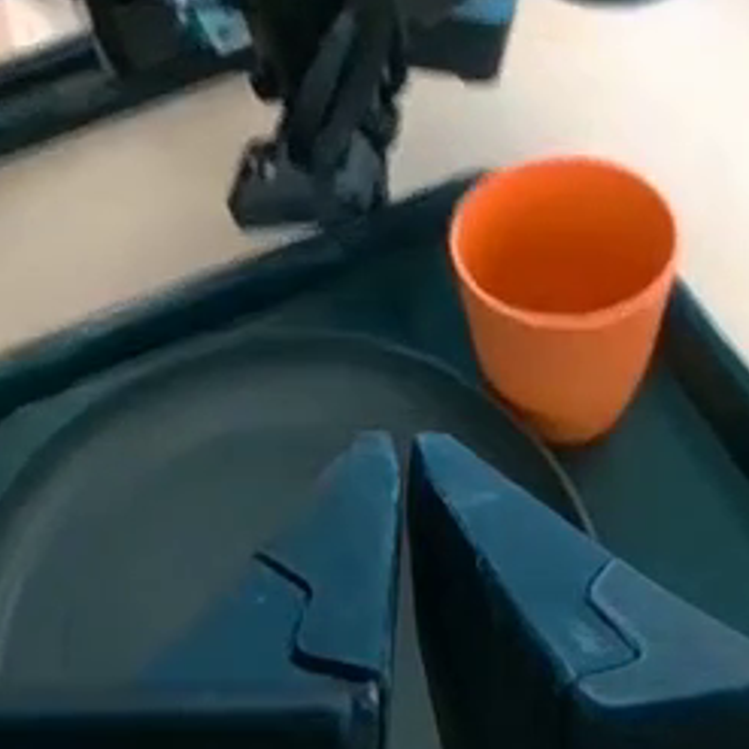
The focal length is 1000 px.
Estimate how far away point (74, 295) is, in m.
0.517
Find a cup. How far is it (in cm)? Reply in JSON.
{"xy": [565, 286], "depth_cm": 41.6}
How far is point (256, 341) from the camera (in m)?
0.475
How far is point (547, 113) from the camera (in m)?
0.538
